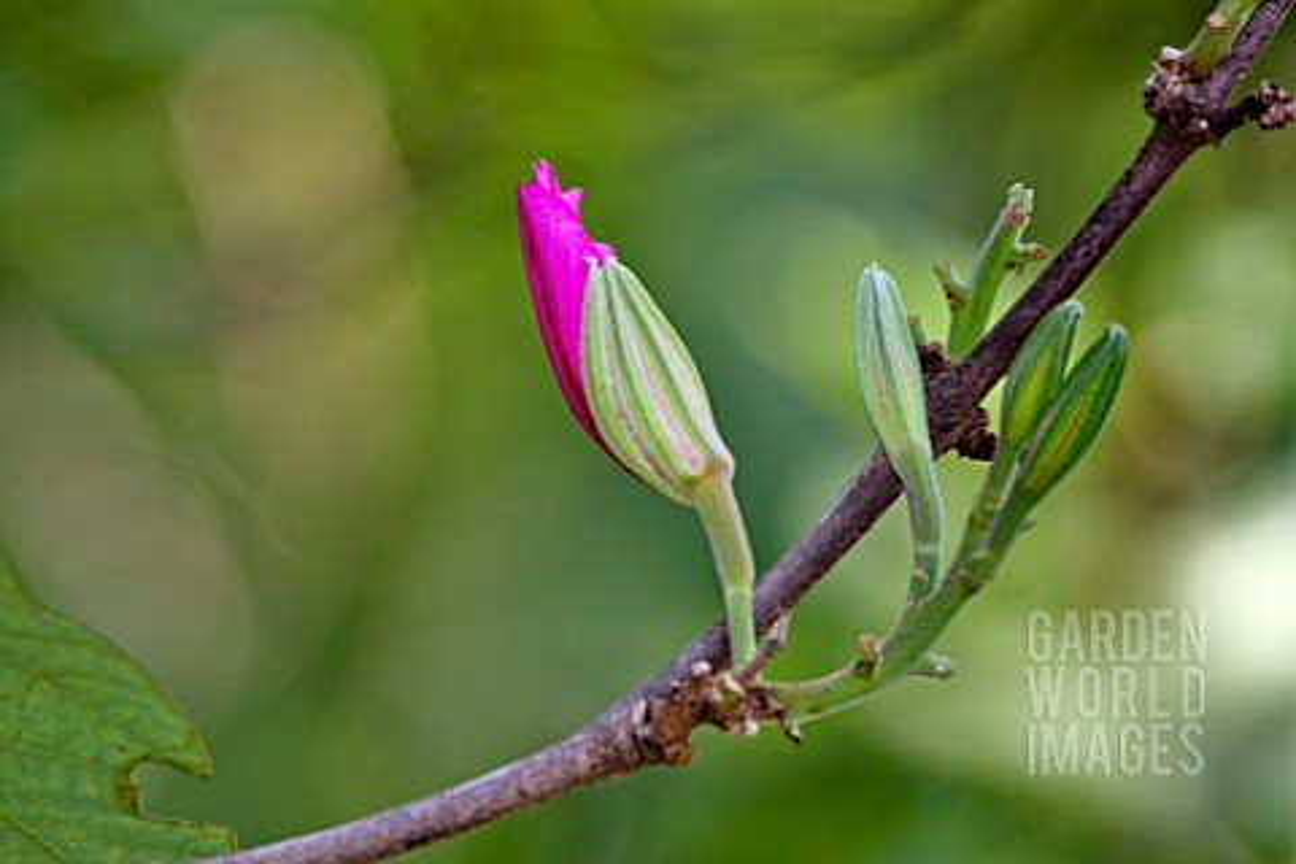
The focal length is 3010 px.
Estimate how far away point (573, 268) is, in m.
0.303
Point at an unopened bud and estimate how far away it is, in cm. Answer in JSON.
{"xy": [900, 411], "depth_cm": 29.1}
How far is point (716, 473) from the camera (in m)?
0.299
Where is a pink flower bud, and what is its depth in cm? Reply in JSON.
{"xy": [560, 279], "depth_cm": 30.4}
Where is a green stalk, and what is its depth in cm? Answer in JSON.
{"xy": [730, 562], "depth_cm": 29.1}
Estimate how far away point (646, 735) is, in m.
0.275
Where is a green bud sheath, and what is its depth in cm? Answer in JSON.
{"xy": [662, 425], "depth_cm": 29.9}
